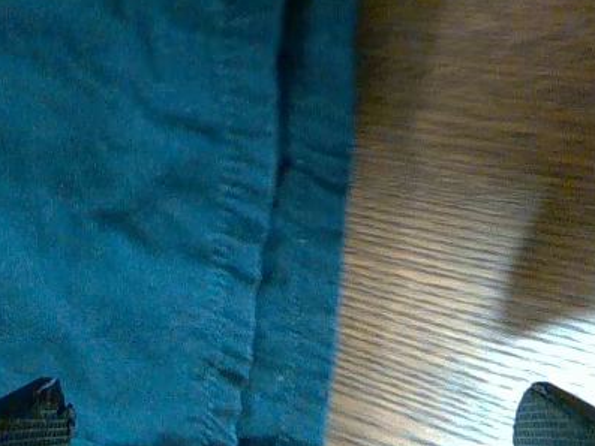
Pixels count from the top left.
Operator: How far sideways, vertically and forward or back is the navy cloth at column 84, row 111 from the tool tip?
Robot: It's 5.7 cm left, 4.5 cm up and 6.1 cm forward.
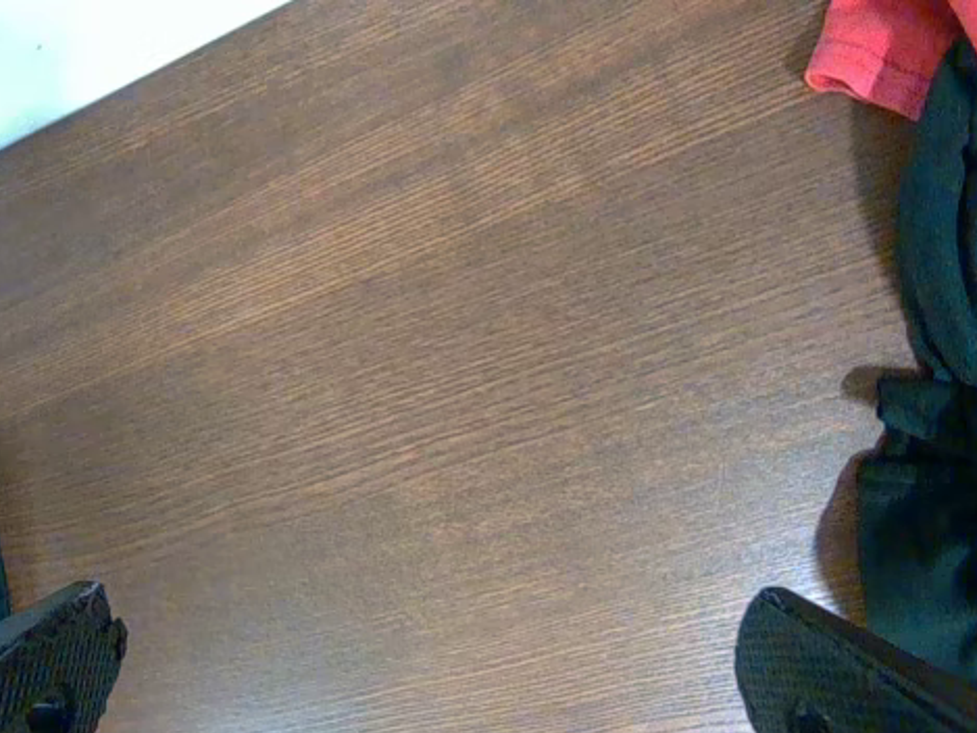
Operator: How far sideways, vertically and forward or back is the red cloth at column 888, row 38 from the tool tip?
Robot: It's 19.2 cm right, 8.2 cm up and 24.4 cm forward.
